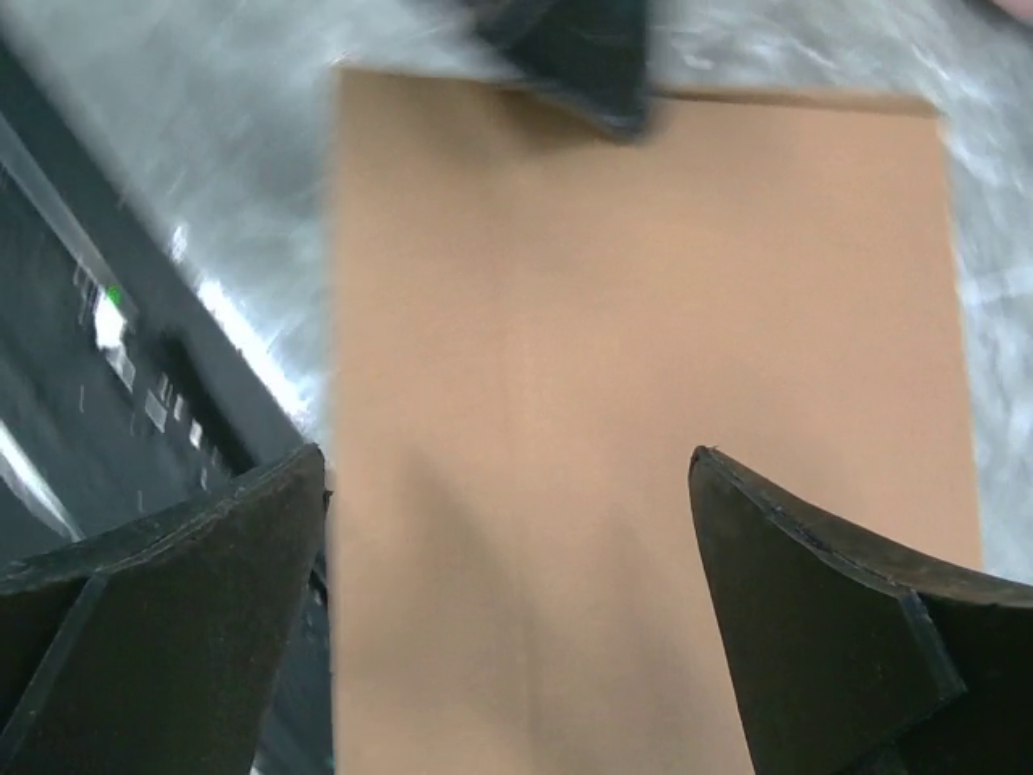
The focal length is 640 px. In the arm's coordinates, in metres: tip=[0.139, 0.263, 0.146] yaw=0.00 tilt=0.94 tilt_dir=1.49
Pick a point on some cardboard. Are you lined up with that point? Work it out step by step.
Cardboard: pixel (572, 307)
Where the gripper would land if lowered straight down: (494, 451)
Error right in the picture ≈ 0.027 m
Error up in the picture ≈ 0.048 m
Picture right, in the arm's axes = (cos(yaw), sin(yaw)) = (cos(0.00), sin(0.00)) = (1.000, 0.000)
Picture up, in the arm's axes = (-sin(yaw), cos(yaw)) = (0.000, 1.000)
Move = error right × picture right + error up × picture up = 0.027 × (1.000, 0.000) + 0.048 × (0.000, 1.000) = (0.027, 0.048) m
Goal = tip + move = (0.139, 0.263) + (0.027, 0.048) = (0.166, 0.311) m
Length of the move = √(0.027² + 0.048²) = 0.055 m
Lined up (within 0.02 m)? 0.055 ≥ 0.02, so no
